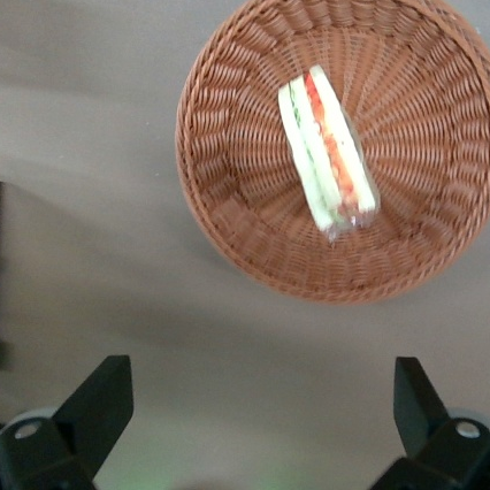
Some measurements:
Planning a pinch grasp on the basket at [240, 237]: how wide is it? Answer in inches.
roughly 11.4 in
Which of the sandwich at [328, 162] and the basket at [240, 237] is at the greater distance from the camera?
the basket
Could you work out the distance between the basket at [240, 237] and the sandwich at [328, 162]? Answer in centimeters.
roughly 13.5 cm
